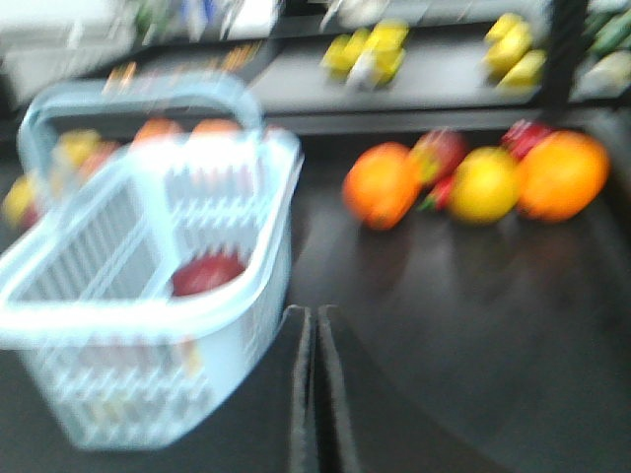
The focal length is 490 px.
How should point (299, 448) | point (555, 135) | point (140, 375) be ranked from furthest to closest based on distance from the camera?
point (555, 135), point (140, 375), point (299, 448)

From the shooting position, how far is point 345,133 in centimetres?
77.9

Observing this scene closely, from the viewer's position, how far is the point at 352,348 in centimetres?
9.6

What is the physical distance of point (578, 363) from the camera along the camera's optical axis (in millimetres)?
430

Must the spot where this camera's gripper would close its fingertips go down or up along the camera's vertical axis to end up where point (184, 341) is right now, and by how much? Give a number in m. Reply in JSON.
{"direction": "down", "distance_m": 0.051}

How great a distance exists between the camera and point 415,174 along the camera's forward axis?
642 mm

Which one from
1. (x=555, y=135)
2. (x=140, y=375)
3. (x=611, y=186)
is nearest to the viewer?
(x=140, y=375)

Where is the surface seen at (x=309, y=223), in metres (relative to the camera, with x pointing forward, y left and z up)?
(0.676, 0.010, -0.002)

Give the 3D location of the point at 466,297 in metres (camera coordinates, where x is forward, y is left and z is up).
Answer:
(0.515, -0.157, -0.078)

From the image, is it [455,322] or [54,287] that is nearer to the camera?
[54,287]

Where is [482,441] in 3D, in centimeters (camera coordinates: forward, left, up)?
(37.6, -12.6, -16.7)

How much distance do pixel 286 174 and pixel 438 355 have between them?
217mm

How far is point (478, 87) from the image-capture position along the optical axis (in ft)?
3.63

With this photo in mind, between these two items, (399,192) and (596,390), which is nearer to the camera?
(596,390)

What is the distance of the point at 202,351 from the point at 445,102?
65.5 cm

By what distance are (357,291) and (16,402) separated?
34.2 centimetres

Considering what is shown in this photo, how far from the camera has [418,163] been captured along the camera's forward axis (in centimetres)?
69.0

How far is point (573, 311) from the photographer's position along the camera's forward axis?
1.588 feet

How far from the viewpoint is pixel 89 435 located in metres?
0.40

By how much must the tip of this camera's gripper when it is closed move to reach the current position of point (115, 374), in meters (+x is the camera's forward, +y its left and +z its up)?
(0.235, 0.144, -0.080)

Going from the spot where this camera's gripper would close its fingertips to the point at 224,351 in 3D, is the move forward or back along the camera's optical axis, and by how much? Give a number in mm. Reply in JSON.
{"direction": "forward", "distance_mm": 227}

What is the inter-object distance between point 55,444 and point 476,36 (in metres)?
1.41

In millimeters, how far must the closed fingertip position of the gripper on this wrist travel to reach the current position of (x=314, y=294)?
423

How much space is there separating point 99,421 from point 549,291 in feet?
1.44

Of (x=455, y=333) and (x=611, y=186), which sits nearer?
(x=455, y=333)

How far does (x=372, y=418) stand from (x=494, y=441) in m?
0.36

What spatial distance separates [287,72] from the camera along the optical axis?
1.40 meters
